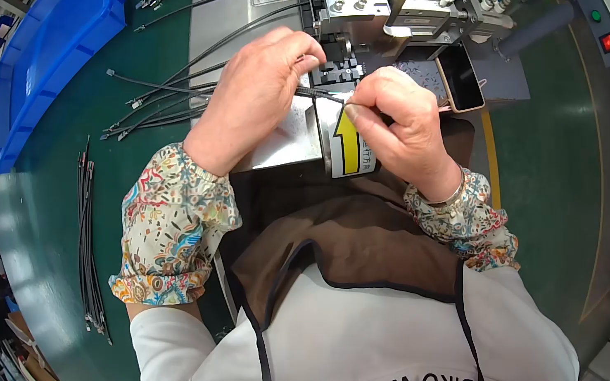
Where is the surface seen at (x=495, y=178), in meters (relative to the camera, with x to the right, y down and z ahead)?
(1.023, -0.041, 1.088)

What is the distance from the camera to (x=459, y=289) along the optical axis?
0.177m

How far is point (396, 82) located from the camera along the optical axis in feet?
0.593

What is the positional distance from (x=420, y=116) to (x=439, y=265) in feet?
0.450

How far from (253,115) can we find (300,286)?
0.148 m

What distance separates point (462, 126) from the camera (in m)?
0.526

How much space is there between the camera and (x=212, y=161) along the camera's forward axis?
0.607ft

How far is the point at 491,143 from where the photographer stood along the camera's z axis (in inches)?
41.58

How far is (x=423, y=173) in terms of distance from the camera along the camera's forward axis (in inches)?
7.89

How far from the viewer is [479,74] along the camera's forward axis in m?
0.370

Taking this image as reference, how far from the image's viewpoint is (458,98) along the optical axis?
0.607 m

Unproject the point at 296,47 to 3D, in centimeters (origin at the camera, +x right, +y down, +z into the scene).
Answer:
(-0.8, -11.0, 17.4)

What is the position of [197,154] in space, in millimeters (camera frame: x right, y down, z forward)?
(-84, -26, 183)

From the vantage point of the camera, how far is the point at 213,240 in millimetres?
290
